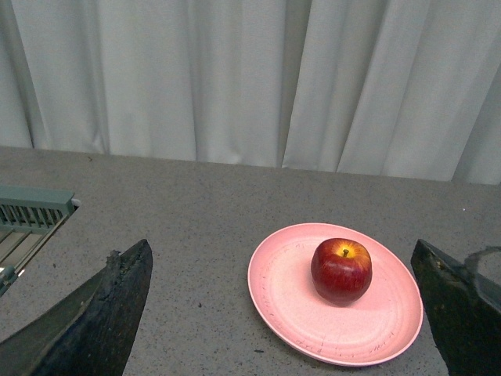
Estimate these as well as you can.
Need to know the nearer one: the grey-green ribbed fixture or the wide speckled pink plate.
The wide speckled pink plate, it seems.
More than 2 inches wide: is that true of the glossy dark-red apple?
yes
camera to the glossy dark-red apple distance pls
It's 14.8 inches away.
